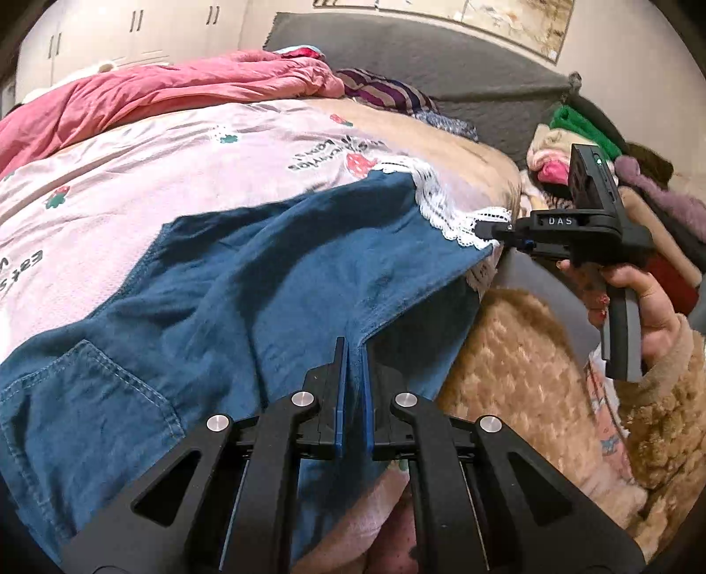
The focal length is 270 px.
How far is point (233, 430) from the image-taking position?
2.46 inches

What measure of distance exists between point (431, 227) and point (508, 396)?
18.7cm

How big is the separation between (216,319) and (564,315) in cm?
88.8

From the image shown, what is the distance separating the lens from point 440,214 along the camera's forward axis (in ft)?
0.910

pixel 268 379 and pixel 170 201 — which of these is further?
pixel 170 201

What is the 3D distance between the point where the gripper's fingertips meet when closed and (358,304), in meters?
0.047

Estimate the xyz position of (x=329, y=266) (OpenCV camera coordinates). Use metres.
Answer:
(-0.016, -0.011, 0.193)

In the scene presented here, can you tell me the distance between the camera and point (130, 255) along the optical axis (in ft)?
0.567

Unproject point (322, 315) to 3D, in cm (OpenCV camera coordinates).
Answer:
(-1.8, 2.1, 16.5)

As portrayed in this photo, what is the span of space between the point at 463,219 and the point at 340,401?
263mm

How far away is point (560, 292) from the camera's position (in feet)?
2.215

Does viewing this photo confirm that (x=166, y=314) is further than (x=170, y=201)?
No

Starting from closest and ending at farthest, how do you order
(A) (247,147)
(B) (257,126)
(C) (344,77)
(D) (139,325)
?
1. (D) (139,325)
2. (A) (247,147)
3. (B) (257,126)
4. (C) (344,77)

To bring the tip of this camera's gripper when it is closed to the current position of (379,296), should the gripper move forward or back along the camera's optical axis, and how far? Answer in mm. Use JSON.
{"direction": "forward", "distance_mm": 49}

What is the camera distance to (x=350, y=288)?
18.4 cm

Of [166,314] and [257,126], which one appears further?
[257,126]

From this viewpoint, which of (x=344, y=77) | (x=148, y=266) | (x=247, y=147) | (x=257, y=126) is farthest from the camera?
(x=344, y=77)

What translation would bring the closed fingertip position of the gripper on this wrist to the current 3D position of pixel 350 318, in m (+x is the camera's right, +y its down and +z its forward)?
(-0.001, -0.012, 0.035)

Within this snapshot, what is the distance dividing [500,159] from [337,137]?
0.748m

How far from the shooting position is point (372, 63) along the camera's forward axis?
1.212 meters

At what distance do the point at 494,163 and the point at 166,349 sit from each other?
35.83 inches

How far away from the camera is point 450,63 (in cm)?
100.3

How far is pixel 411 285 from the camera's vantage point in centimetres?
19.1

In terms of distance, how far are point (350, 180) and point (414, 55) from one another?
1.376 meters

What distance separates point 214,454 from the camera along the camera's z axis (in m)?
0.051

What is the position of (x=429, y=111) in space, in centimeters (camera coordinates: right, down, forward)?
(37.5, -81.9, 108.9)

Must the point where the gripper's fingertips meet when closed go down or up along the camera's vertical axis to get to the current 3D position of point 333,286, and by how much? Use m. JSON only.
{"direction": "up", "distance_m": 0.032}
